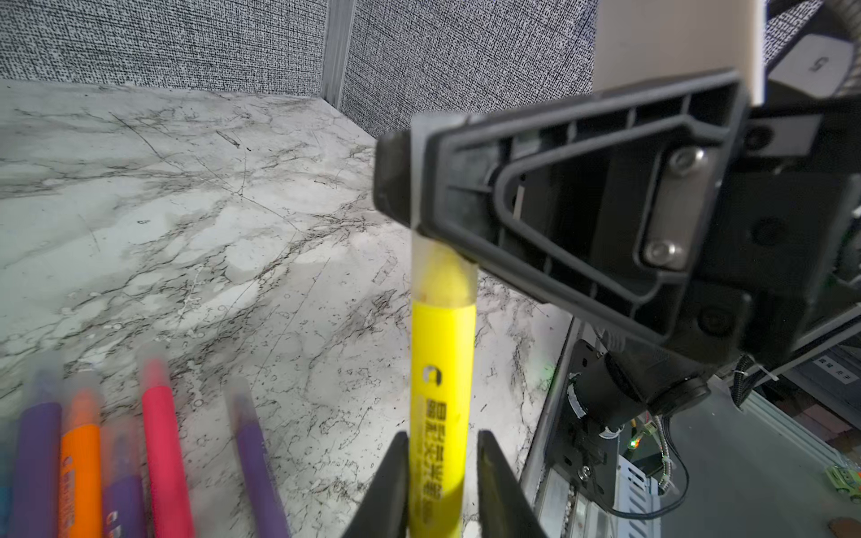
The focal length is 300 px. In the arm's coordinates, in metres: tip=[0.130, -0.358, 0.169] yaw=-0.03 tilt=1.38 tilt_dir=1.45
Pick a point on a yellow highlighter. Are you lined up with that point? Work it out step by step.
Yellow highlighter: pixel (432, 520)
Where the gripper would land if it went straight down: below the image
Gap right in the image ≈ -0.004 m
Gap up in the image ≈ -0.019 m, ignoring height (the point only appears above the landing spot because of the viewpoint)
Image right, in the arm's axes = (cos(yaw), sin(yaw)) = (cos(-0.03), sin(-0.03)) = (1.000, -0.030)
Image up, in the arm's axes = (-sin(yaw), cos(yaw)) = (0.030, 1.000)
Move = gap right · image right + gap up · image up = -0.004 · (1.000, -0.030) + (-0.019) · (0.030, 1.000) = (-0.005, -0.019) m
Goal = tip + move = (0.130, -0.358) + (-0.005, -0.019) = (0.125, -0.377) m
Length of the move = √((-0.005)² + (-0.019)²) = 0.01965 m
Lined up (within 0.02 m)? 0.01965 < 0.02, so yes
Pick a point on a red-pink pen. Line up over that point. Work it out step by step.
Red-pink pen: pixel (168, 490)
Where the gripper would land if it went straight down: below the image
Gap right in the image ≈ -0.106 m
Gap up in the image ≈ 0.019 m
Image right, in the arm's axes = (cos(yaw), sin(yaw)) = (cos(-0.03), sin(-0.03)) = (1.000, -0.030)
Image up, in the arm's axes = (-sin(yaw), cos(yaw)) = (0.030, 1.000)
Move = gap right · image right + gap up · image up = -0.106 · (1.000, -0.030) + 0.019 · (0.030, 1.000) = (-0.105, 0.022) m
Goal = tip + move = (0.130, -0.358) + (-0.105, 0.022) = (0.025, -0.336) m
Length of the move = √((-0.105)² + 0.022²) = 0.107 m
Lined up already (within 0.02 m)? 0.107 ≥ 0.02, so no
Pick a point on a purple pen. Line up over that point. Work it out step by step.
Purple pen: pixel (267, 507)
Where the gripper would land if it went straight down: below the image
Gap right in the image ≈ -0.051 m
Gap up in the image ≈ 0.016 m
Image right, in the arm's axes = (cos(yaw), sin(yaw)) = (cos(-0.03), sin(-0.03)) = (1.000, -0.030)
Image up, in the arm's axes = (-sin(yaw), cos(yaw)) = (0.030, 1.000)
Move = gap right · image right + gap up · image up = -0.051 · (1.000, -0.030) + 0.016 · (0.030, 1.000) = (-0.051, 0.018) m
Goal = tip + move = (0.130, -0.358) + (-0.051, 0.018) = (0.079, -0.340) m
Length of the move = √((-0.051)² + 0.018²) = 0.054 m
Lined up already (within 0.02 m)? 0.054 ≥ 0.02, so no
